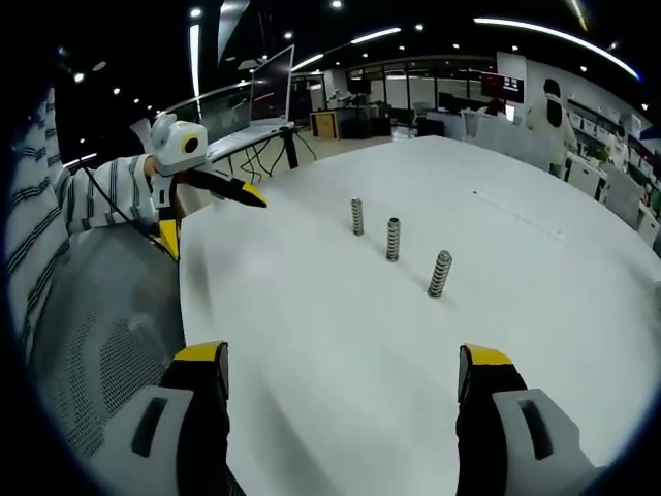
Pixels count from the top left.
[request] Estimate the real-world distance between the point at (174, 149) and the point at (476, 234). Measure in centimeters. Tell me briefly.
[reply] That's roughly 45.2 cm.
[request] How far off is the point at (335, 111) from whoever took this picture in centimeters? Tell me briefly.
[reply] The camera is 415.7 cm from the point at (335, 111).
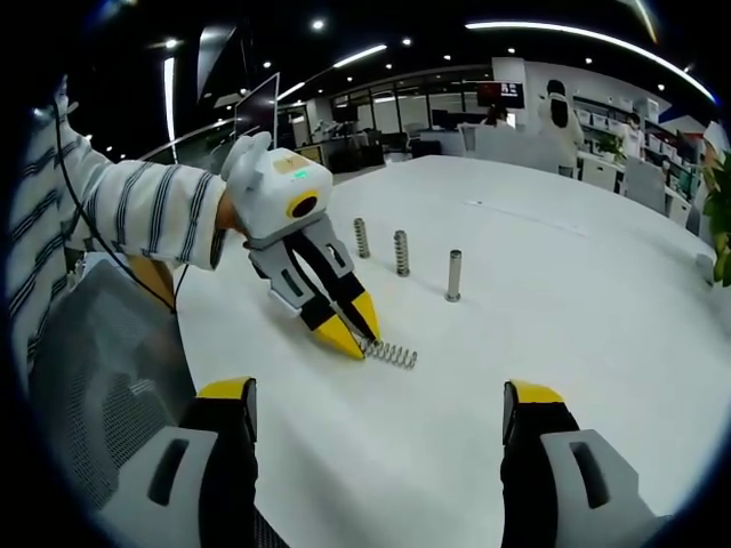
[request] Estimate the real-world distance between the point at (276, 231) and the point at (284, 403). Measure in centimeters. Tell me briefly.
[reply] That's roughly 14.5 cm.
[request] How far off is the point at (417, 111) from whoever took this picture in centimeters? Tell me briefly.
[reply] The camera is 444.5 cm from the point at (417, 111).
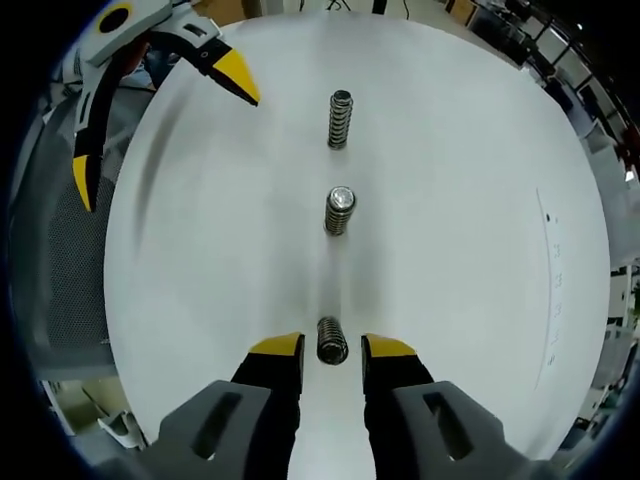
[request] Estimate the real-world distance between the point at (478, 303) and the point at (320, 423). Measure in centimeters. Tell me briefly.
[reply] That's roughly 17.7 cm.
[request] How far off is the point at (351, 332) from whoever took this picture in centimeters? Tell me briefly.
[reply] The camera is 14.8 cm from the point at (351, 332).
